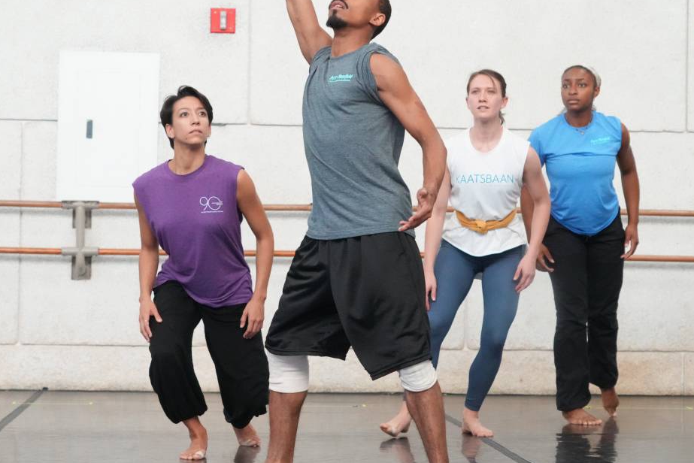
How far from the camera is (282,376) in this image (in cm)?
395

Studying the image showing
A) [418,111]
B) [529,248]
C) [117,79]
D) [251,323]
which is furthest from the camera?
[117,79]

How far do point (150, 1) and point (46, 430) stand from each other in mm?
3006

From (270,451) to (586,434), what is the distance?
2.34 m

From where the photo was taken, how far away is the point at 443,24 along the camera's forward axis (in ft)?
25.2

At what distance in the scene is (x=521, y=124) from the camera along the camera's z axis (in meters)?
7.72

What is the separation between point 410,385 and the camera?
3.72m

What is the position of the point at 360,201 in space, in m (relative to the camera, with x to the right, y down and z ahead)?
(0.04, -0.10, 3.80)

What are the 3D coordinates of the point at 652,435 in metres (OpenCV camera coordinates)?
(1.48, 0.99, 5.85)

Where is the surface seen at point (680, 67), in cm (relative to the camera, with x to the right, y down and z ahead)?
(215, -106, 772)

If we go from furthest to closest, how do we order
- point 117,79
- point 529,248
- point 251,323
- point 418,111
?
point 117,79
point 529,248
point 251,323
point 418,111

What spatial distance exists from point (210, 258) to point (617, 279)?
8.06 feet

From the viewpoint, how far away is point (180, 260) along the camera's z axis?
490cm

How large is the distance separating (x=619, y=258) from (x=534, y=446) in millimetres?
1358

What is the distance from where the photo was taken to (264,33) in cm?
762

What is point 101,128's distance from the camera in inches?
297

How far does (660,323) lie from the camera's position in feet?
25.4

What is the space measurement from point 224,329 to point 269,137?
286 centimetres

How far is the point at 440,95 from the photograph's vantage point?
7.67m

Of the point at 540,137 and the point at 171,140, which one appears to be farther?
the point at 540,137

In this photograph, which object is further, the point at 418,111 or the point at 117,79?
the point at 117,79

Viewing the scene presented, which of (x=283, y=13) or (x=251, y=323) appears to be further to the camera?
(x=283, y=13)

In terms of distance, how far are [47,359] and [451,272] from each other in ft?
10.1
